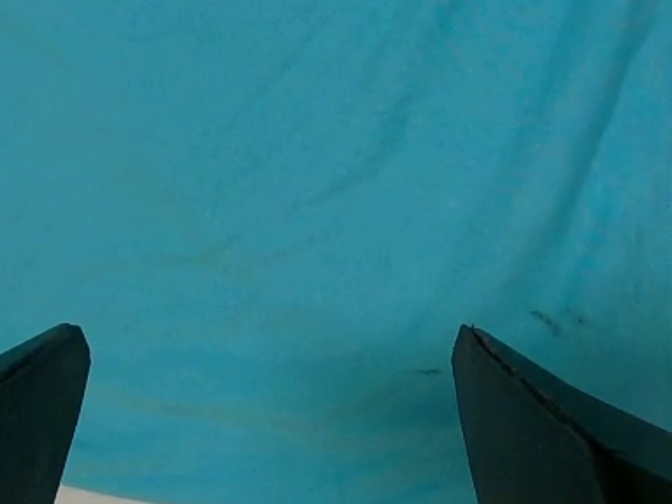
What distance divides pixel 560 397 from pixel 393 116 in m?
0.174

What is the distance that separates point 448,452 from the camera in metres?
0.268

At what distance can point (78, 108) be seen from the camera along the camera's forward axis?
1.009 ft

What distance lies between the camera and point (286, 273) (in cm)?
28.2

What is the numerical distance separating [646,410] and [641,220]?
0.067 m

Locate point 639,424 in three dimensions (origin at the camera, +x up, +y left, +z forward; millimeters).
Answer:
(-24, -42, 96)

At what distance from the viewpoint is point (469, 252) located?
258 mm

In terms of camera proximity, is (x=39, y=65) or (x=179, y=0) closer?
(x=179, y=0)

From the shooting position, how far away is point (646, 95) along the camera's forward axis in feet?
0.771

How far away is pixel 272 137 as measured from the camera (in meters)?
0.278

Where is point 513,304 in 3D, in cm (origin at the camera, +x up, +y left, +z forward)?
(-1.9, -6.5, 25.5)

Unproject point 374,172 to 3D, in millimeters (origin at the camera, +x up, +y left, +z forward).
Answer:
(30, -14, 266)

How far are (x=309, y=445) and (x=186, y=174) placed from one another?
12.6 centimetres

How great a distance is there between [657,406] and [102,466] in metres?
0.244

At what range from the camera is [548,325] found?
25.2 centimetres

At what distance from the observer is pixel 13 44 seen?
31.6cm

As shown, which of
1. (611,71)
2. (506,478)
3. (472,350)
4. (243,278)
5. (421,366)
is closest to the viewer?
(506,478)

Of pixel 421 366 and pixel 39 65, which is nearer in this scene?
pixel 421 366

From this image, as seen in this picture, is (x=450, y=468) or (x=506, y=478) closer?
(x=506, y=478)

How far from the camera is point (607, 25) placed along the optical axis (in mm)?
236

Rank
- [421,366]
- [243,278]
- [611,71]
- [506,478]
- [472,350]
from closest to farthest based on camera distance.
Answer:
[506,478]
[472,350]
[611,71]
[421,366]
[243,278]

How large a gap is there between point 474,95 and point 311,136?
0.064 meters

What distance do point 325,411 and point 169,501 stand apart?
0.094 m
